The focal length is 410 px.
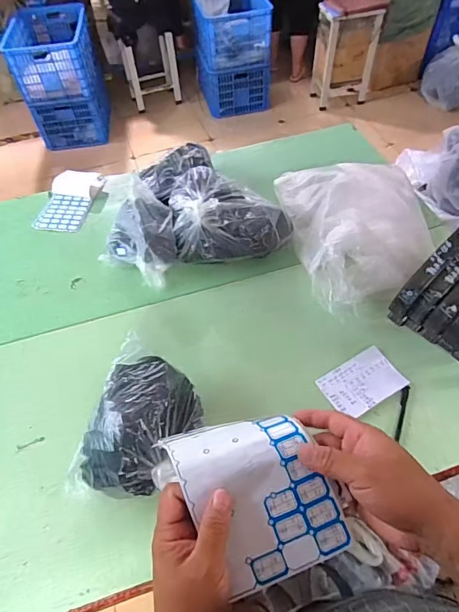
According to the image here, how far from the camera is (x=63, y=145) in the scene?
248.5 cm

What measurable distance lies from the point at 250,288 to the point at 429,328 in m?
0.409

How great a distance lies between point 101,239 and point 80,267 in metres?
0.096

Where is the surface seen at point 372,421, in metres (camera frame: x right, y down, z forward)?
(0.269, 0.217, 0.767)

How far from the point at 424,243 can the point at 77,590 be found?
39.34 inches

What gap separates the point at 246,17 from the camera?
2.193m

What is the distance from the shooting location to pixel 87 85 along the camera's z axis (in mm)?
2270

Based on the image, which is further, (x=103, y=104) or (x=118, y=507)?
(x=103, y=104)

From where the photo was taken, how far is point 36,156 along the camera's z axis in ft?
8.206

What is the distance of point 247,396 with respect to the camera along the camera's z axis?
82.6 cm

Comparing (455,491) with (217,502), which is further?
(455,491)

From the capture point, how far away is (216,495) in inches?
13.40

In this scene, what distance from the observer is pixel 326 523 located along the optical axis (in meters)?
0.344

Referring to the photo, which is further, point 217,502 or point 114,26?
point 114,26

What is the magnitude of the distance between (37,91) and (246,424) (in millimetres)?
2446

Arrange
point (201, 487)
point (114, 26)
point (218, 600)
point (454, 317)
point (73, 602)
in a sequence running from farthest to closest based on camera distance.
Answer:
point (114, 26)
point (454, 317)
point (73, 602)
point (201, 487)
point (218, 600)

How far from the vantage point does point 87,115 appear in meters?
2.377

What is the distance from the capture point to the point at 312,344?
858mm

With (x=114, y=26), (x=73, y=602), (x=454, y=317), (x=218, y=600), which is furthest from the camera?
(x=114, y=26)

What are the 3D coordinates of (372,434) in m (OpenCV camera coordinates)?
(0.123, 0.111, 0.351)

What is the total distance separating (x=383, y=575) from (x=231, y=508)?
56.7 cm

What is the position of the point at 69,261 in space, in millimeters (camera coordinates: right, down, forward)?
(-408, -114, 1040)

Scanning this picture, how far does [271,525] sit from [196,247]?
0.688 metres
